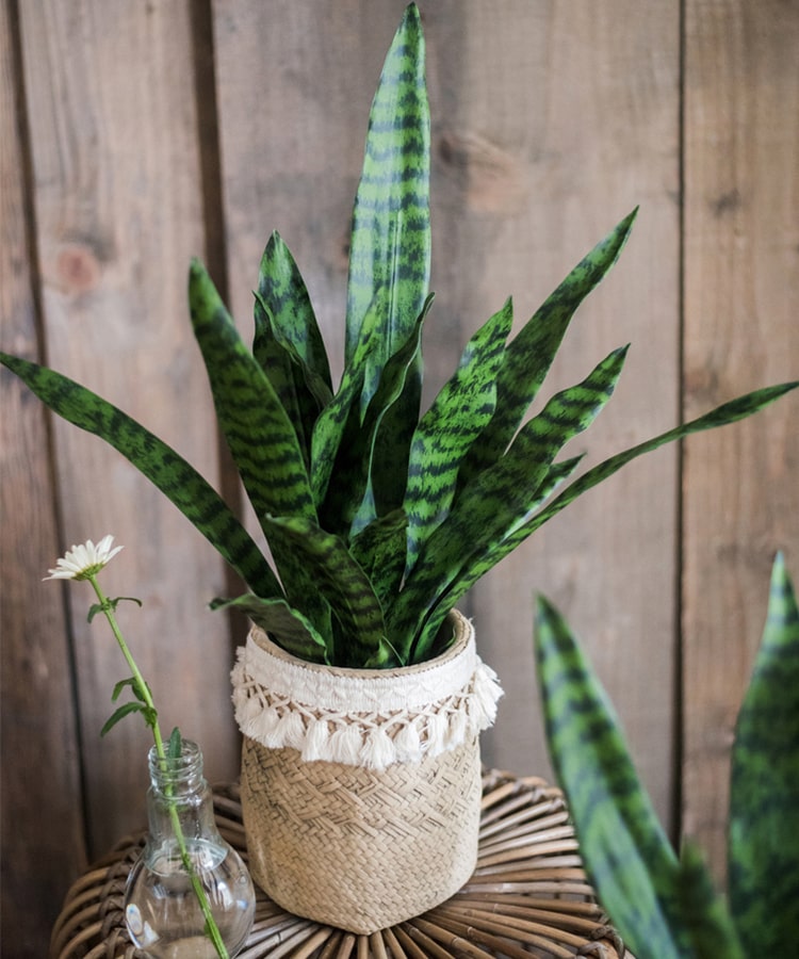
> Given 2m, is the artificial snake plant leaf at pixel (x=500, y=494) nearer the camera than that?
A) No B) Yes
B)
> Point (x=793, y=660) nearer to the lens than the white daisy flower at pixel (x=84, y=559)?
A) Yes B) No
A)
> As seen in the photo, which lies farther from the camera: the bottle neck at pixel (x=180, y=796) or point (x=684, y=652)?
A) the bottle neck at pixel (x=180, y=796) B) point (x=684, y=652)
B)
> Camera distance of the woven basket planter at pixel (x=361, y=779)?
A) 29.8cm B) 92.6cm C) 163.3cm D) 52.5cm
B)
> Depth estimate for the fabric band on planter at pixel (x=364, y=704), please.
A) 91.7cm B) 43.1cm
A)
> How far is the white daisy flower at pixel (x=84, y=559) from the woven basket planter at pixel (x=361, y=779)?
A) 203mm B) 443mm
A)
